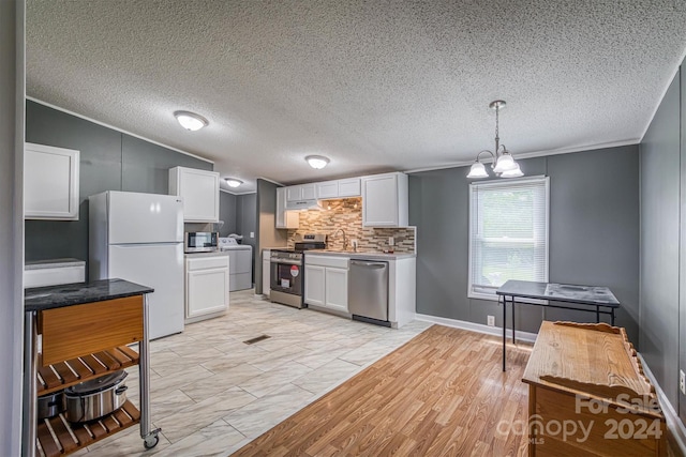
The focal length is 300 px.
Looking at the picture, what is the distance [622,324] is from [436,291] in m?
1.94

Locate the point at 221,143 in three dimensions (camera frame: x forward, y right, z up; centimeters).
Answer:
(407, -163, 114)

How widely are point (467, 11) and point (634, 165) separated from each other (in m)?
2.77

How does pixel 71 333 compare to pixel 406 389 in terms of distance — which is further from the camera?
pixel 406 389

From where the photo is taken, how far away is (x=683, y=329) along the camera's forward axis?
5.76 ft

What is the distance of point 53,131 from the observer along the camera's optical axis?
335 centimetres

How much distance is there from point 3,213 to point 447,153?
372 cm

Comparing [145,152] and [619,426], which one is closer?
[619,426]

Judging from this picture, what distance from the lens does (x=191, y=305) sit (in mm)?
4137

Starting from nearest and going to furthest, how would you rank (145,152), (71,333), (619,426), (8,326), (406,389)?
1. (8,326)
2. (619,426)
3. (71,333)
4. (406,389)
5. (145,152)

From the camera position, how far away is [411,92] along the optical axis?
2396 mm

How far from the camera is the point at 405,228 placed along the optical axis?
4609 millimetres

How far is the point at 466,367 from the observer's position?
2924mm

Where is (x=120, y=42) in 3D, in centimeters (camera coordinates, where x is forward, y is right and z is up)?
(212, -155, 130)

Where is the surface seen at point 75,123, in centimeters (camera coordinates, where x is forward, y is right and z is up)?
(352, -310, 122)

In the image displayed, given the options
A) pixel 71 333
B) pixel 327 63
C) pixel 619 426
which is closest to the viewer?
pixel 619 426

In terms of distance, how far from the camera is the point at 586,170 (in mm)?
3271

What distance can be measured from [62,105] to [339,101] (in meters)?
3.09

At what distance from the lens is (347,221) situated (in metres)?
5.41

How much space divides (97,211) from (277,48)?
2927 mm

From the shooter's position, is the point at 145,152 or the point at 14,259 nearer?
the point at 14,259

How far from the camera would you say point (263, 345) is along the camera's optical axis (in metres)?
3.47

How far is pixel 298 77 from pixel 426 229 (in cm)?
284
